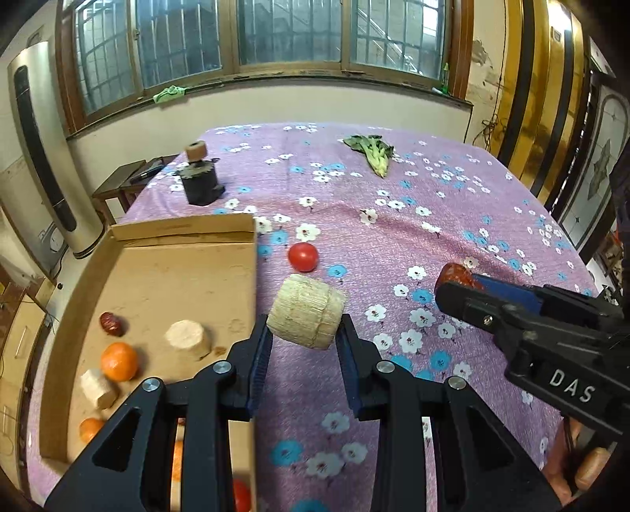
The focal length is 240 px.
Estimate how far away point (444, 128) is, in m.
1.111
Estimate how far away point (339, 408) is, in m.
0.160
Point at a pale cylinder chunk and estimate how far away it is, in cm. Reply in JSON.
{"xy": [305, 315], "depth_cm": 10.2}
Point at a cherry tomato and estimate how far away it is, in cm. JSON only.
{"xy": [302, 255], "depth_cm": 24.2}
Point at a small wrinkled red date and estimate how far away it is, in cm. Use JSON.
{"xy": [110, 322], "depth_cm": 17.4}
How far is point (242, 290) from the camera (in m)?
0.236
